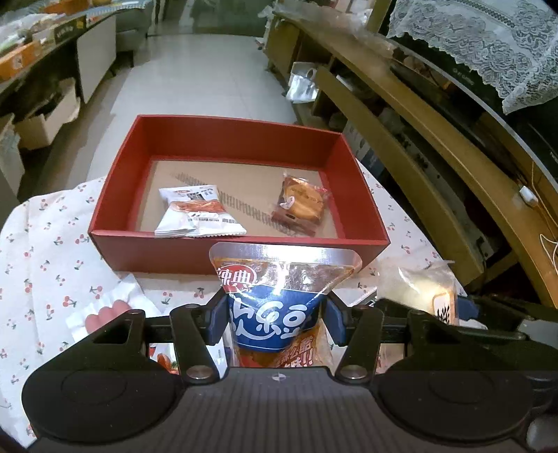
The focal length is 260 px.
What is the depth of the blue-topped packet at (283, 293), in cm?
14.2
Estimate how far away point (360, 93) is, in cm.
57.4
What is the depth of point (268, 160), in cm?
37.6
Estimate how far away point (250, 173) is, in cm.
35.9
